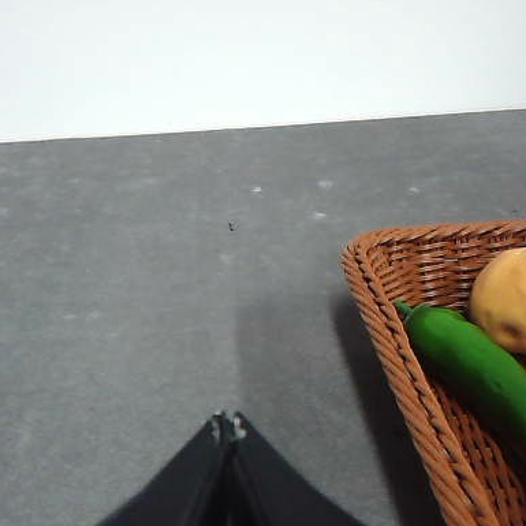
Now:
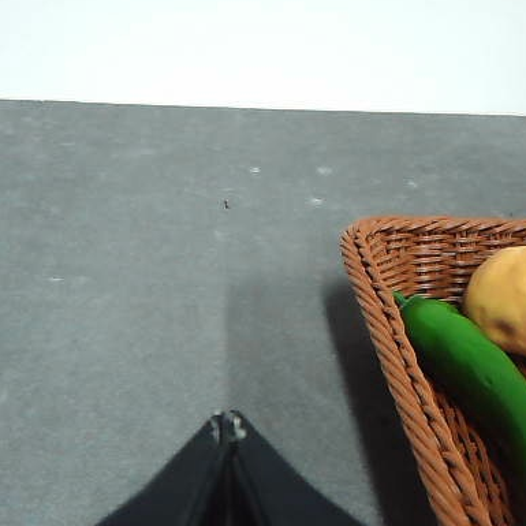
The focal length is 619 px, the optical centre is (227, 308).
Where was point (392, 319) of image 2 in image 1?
[396, 332]
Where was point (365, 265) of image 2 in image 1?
[367, 280]
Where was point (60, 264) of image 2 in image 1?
[73, 301]
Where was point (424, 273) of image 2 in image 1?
[428, 282]
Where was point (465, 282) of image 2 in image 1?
[469, 287]
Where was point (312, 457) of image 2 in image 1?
[330, 474]
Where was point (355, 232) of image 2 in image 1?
[356, 248]
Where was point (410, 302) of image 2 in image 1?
[415, 312]
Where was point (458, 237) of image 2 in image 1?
[458, 242]
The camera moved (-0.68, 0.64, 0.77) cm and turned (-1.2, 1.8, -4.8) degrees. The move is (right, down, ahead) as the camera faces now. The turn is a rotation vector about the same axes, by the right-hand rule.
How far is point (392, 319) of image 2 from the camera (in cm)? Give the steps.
In image 1: (396, 332)
Lens distortion: small
Corrected for the turn = (396, 332) rotated by (1.2, -1.8, 4.8) degrees = (373, 332)
Shift in x = 373 − 392 = -19 px
Pixels from centre = 373 − 227 = 146 px
Depth = (focal length × move right − pixels from centre × move ahead) / shift = (619 × (-0.68) − 146 × 0.77) / (-19) = (-420.92 − 112.42) / (-19) = -533.34 / (-19) = 28.1 cm
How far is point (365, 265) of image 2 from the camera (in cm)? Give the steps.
In image 1: (367, 280)
Lens distortion: small
Corrected for the turn = (367, 280) rotated by (1.2, -1.8, 4.8) degrees = (349, 278)
Shift in x = 349 − 365 = -16 px
Pixels from centre = 349 − 227 = 122 px
Depth = (focal length × move right − pixels from centre × move ahead) / shift = (619 × (-0.68) − 122 × 0.77) / (-16) = (-420.92 − 93.94) / (-16) = -514.86 / (-16) = 32.2 cm
